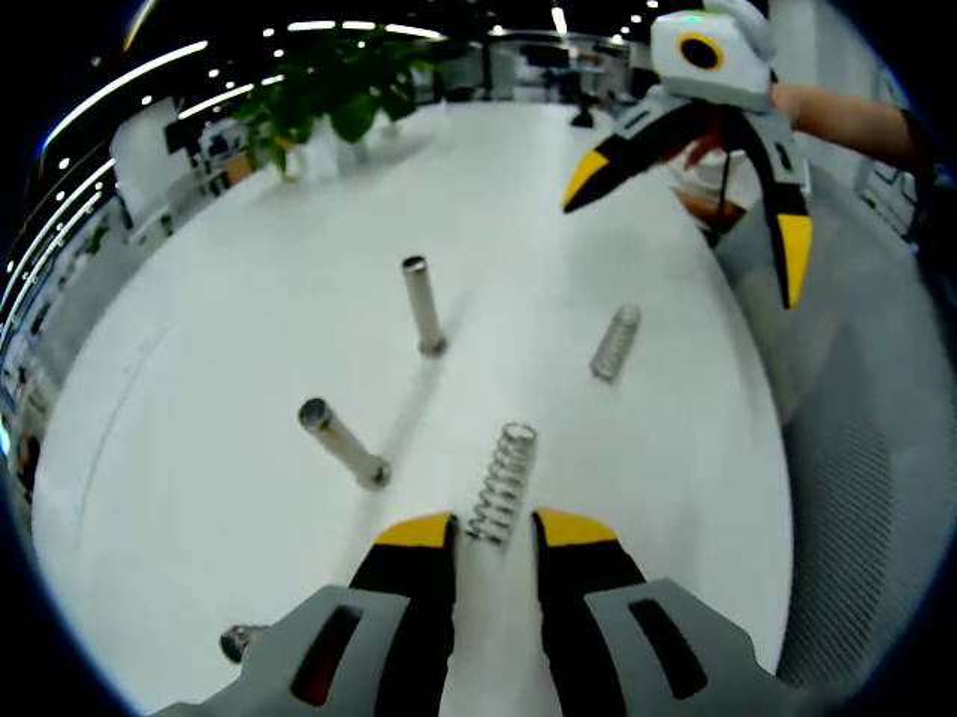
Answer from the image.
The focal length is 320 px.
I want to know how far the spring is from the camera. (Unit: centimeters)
Measured from the camera, the spring is 13.0 centimetres away.
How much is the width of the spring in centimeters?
A gripper closing on the spring needs an opening of about 1.9 centimetres.
